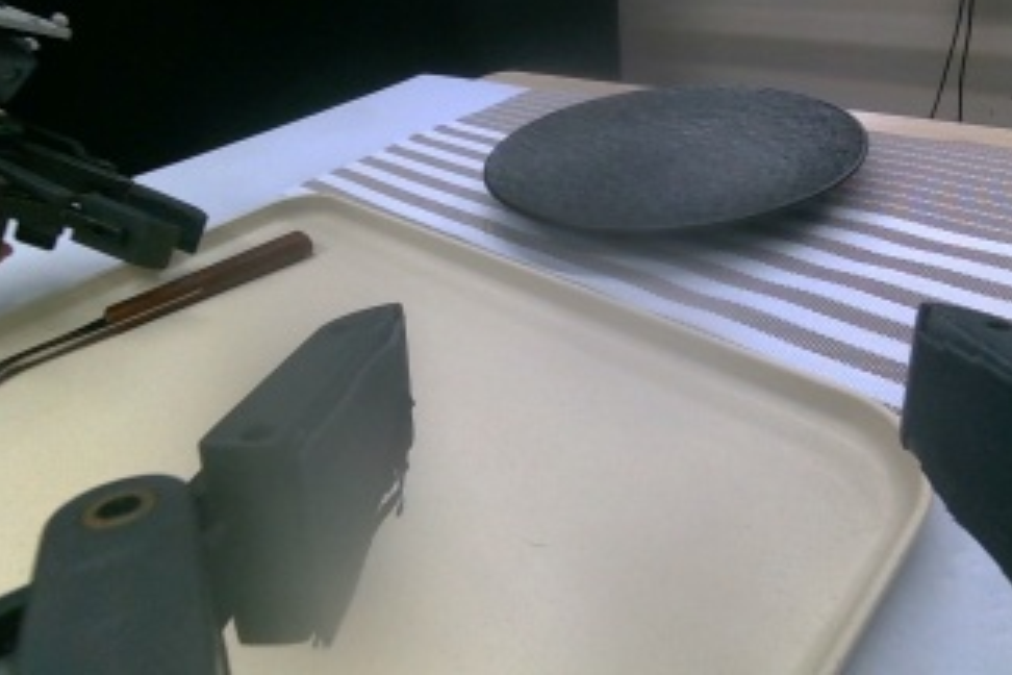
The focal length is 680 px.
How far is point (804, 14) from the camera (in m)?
1.437
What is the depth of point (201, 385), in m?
0.272
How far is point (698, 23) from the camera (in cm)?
158.0
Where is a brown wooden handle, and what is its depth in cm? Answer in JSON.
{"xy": [276, 254], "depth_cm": 34.8}
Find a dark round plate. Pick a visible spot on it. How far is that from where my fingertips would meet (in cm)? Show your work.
Where the fingertips would meet: pixel (649, 338), depth ≈ 11.2 cm
Dark round plate: pixel (654, 160), depth ≈ 39.8 cm
Forward = object depth − fingertip depth = 39.8 − 11.2 = 28.6 cm
Right of the fingertips ≈ 2.6 cm
Down from the fingertips ≈ -8.7 cm
Straight-line distance = √(forward² + right² + down²) = √(28.6² + 2.6² + (-8.7)²) = 30.0 cm
